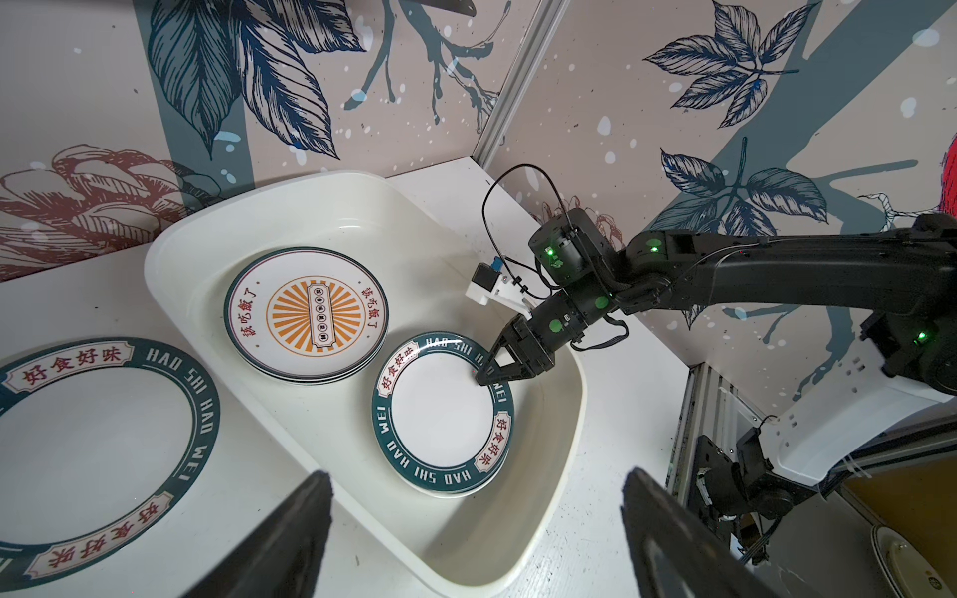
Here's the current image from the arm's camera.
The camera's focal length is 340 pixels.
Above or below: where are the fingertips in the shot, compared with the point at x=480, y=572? Above
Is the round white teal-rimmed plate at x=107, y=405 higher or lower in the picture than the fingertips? Higher
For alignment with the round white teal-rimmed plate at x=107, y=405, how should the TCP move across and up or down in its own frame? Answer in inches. Left by 13.0 inches, down by 5.3 inches
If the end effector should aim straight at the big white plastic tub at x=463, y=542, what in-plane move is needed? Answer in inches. Left by 0.4 inches, down by 11.9 inches
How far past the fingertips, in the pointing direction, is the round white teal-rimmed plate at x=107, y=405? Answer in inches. Approximately 6.7 inches
